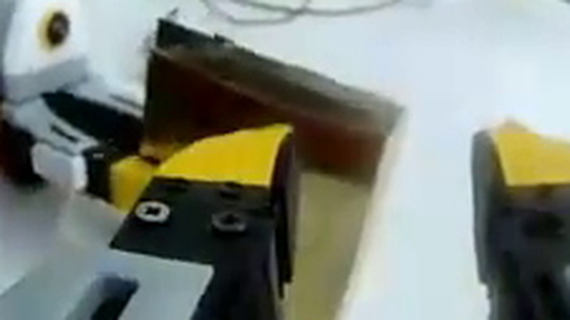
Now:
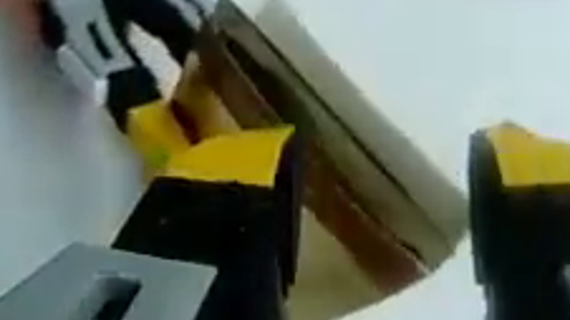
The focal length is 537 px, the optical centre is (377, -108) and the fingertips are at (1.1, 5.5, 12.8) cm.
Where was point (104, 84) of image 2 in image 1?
[80, 161]
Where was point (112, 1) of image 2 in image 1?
[59, 111]
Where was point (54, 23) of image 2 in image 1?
[18, 139]
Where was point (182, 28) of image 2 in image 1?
[122, 120]
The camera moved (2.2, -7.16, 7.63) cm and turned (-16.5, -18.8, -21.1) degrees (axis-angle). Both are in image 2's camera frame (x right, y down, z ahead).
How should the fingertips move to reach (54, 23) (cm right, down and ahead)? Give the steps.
In image 1: (18, 139)
Lens distortion: too large to triangulate
Depth by eye ≈ 23.7 cm
Right of the camera ≈ -16.9 cm
Down from the camera ≈ 6.9 cm
Offset = (right, down, depth) − fingertips = (-16.9, 6.9, 23.7) − (1.1, 5.5, 12.8) = (-18.0, 1.4, 10.9) cm
Between the fingers? no
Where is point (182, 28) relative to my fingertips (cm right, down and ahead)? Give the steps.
In image 1: (122, 120)
Lens distortion: noticeable, but triangulation still works here
Without the rotation = (122, 120) rotated by (16.5, 18.8, 21.1) degrees = (292, -118)
Shift in y = -118 − 28 = -146 px
Pixels from centre = -118 − (-108) = -10 px
Depth = (focal length × move down − pixels from centre × move ahead) / shift = (537 × (-7.16) − (-10) × 7.63) / (-146) = (-3844.92 − (-76.3)) / (-146) = -3768.62 / (-146) = 25.8 cm
Right of the camera ≈ -10.1 cm
Down from the camera ≈ 7.1 cm
Offset = (right, down, depth) − fingertips = (-10.1, 7.1, 25.8) − (1.1, 5.5, 12.8) = (-11.2, 1.6, 13.0) cm
Between the fingers? no
